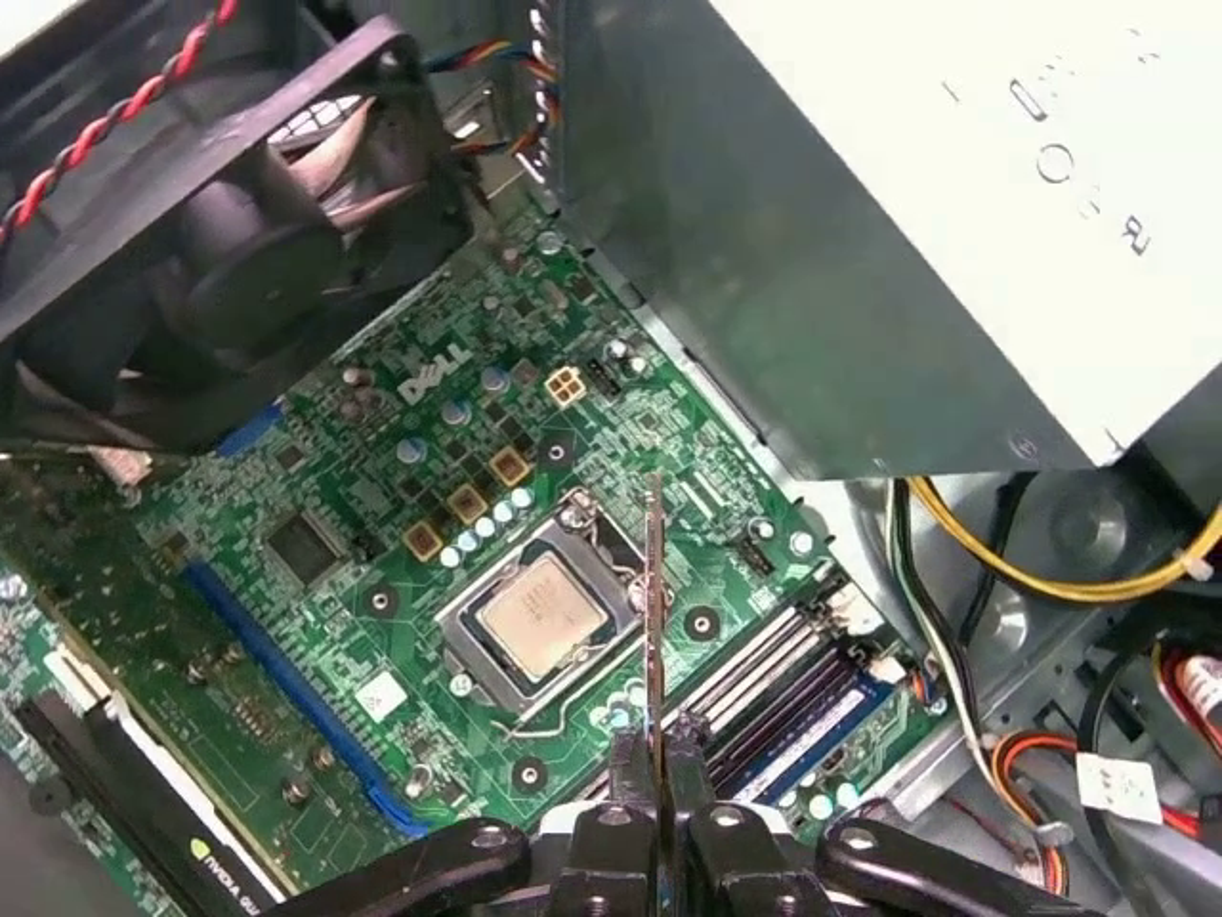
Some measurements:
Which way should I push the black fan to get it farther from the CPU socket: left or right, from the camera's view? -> Left.
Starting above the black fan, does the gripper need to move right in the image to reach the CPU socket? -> Yes.
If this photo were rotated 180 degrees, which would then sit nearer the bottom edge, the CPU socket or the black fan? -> The black fan.
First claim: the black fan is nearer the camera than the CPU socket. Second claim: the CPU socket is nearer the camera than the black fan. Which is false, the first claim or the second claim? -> The second claim.
